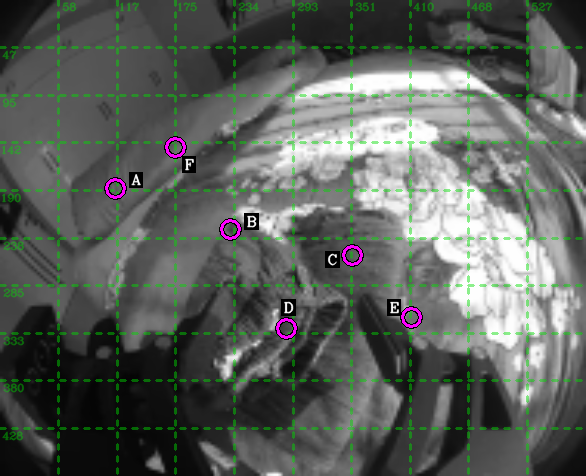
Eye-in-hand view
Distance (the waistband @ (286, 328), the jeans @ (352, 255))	8.2 centimetres
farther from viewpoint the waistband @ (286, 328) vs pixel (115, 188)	Pixel (115, 188)
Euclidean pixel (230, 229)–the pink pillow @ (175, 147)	57.1 centimetres
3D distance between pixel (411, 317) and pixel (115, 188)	81.0 centimetres
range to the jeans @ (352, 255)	18.6 centimetres
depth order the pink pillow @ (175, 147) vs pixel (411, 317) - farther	The pink pillow @ (175, 147)
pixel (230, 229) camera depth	23.5 centimetres
